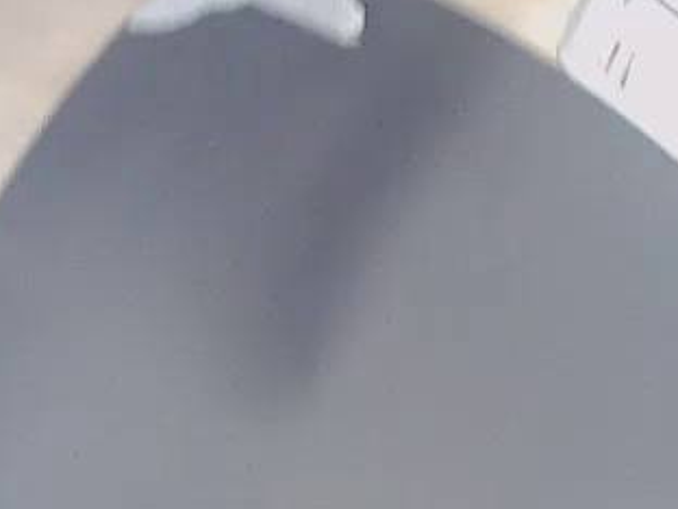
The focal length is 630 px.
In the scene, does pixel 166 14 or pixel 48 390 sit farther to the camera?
pixel 166 14

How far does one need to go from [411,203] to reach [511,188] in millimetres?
27

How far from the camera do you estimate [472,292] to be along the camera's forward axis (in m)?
0.147

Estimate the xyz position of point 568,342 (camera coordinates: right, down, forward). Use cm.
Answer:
(5.8, 2.1, 14.6)

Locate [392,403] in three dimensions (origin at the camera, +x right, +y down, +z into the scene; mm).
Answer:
(12, 34, 141)

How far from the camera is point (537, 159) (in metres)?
0.155

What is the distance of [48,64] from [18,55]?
16mm

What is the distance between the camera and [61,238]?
0.144 meters

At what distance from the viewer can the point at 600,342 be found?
0.481ft

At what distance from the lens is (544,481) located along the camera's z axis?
0.455ft

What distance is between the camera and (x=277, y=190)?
14.9cm

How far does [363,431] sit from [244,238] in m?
0.053

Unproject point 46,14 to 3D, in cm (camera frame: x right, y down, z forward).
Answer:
(-9.6, -8.5, 16.0)

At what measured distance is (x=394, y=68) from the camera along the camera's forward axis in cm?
15.9

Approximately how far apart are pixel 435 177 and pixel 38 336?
0.356 ft

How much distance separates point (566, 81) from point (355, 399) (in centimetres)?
10.9

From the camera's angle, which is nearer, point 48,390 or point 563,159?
point 48,390

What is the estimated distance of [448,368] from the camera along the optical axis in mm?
143

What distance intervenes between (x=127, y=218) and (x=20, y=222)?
3.3cm

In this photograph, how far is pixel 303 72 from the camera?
0.157 meters
